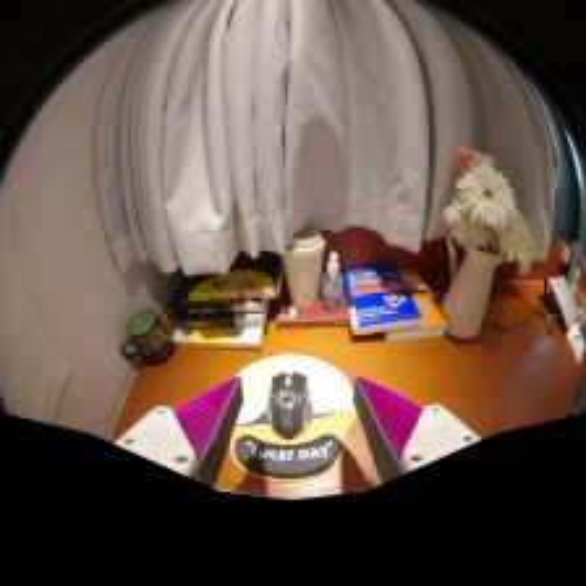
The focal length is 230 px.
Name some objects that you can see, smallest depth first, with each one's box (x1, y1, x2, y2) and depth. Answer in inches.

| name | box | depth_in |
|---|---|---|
| white flower | [453, 217, 494, 249] | 11.5 |
| mouse pad | [215, 353, 382, 497] | 11.8 |
| white flower | [442, 199, 463, 228] | 12.0 |
| white vase | [439, 246, 502, 340] | 15.2 |
| dark green mug | [120, 309, 175, 366] | 15.6 |
| orange book | [385, 269, 447, 340] | 16.6 |
| white travel cup | [285, 228, 324, 306] | 16.8 |
| clear spray bottle | [322, 251, 343, 311] | 17.7 |
| yellow black book | [173, 327, 264, 348] | 18.7 |
| blue book | [343, 262, 421, 335] | 18.8 |
| yellow black book | [167, 254, 283, 314] | 19.7 |
| red book | [275, 285, 351, 330] | 20.0 |

